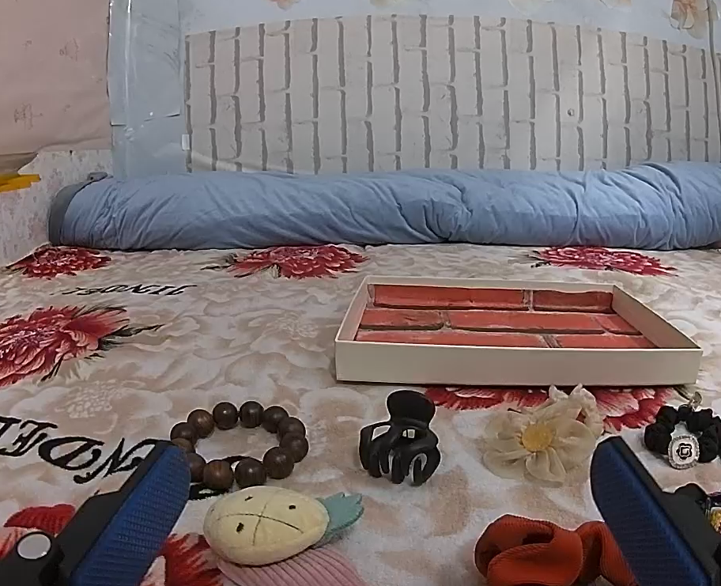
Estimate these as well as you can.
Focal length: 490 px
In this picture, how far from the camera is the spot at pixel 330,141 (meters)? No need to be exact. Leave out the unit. 1.40
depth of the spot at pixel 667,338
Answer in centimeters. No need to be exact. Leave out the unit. 43
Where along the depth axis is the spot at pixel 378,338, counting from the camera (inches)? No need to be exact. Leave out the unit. 20
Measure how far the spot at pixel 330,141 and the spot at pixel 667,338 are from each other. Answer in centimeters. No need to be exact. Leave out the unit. 117
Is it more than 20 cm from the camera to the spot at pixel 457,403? Yep.
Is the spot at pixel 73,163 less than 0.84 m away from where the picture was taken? Nope.
